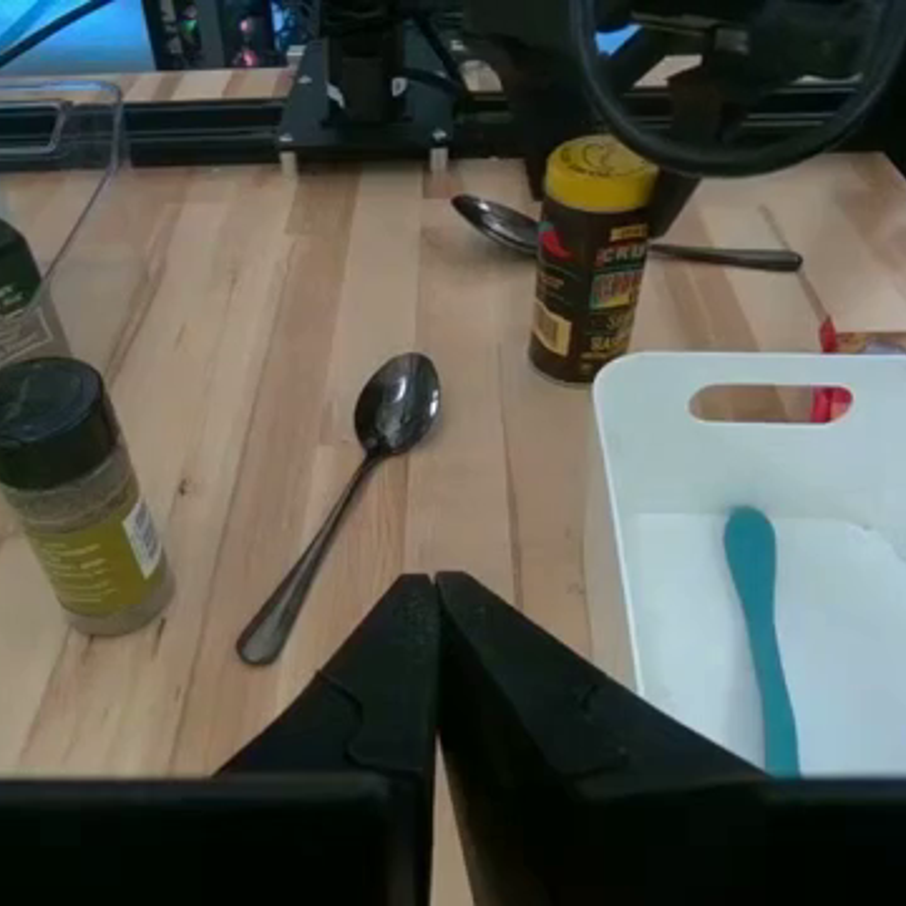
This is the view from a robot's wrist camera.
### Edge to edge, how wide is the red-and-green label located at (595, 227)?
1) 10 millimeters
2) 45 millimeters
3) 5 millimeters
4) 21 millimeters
2

